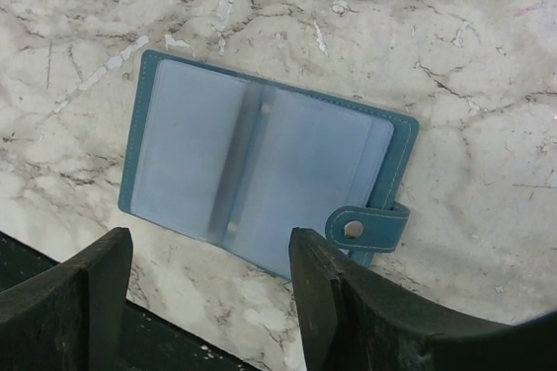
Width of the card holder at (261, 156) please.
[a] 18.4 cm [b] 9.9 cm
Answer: [b] 9.9 cm
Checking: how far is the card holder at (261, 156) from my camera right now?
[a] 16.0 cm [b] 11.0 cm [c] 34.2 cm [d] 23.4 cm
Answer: [d] 23.4 cm
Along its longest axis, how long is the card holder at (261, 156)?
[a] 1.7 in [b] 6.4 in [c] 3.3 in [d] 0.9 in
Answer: [b] 6.4 in
